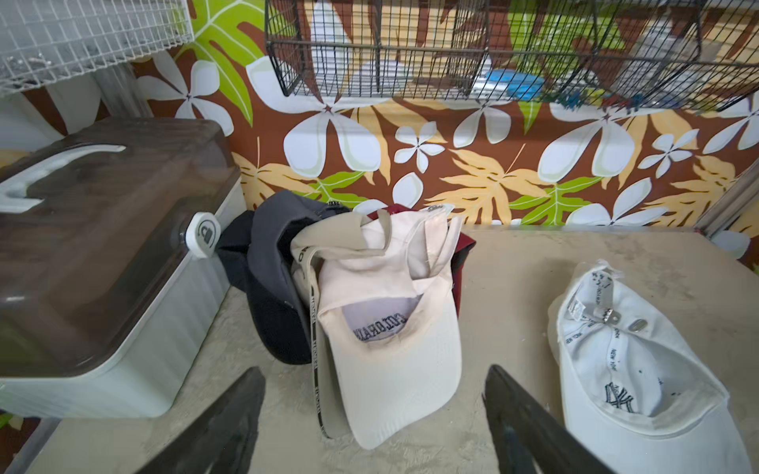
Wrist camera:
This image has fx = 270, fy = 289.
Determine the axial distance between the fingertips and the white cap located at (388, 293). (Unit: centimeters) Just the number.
17.3
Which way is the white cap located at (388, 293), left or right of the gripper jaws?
right
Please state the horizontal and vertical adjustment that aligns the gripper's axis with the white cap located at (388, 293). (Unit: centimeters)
1.3 to the right / 10.2 down
